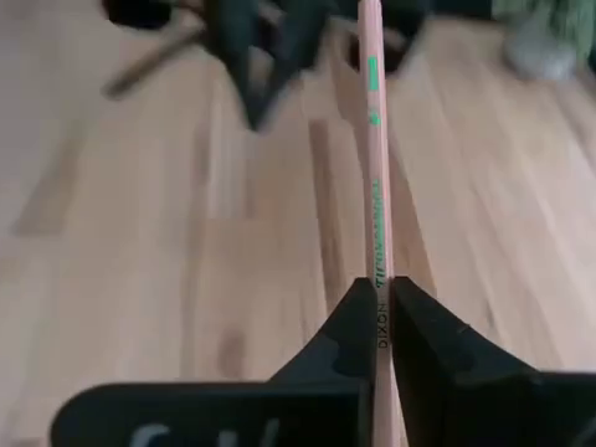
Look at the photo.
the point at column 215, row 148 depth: 35.4 centimeters.
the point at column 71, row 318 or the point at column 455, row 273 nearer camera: The point at column 71, row 318.
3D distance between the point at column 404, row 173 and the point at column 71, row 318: 27.7 centimeters.
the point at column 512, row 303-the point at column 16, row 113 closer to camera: The point at column 512, row 303.
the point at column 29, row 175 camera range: 31.8 centimeters.
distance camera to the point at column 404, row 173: 36.3 centimeters.
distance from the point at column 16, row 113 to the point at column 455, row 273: 37.4 centimeters.
